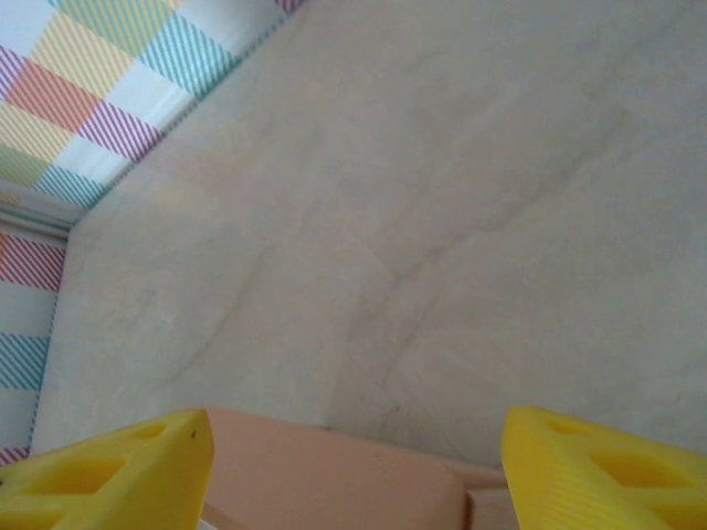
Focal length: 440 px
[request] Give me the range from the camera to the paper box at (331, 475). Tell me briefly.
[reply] Around 5.9 in.
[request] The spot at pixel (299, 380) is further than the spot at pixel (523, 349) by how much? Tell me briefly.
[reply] 3.7 in farther.
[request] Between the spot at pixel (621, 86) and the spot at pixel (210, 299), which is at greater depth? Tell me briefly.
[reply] The spot at pixel (210, 299) is the farther one.
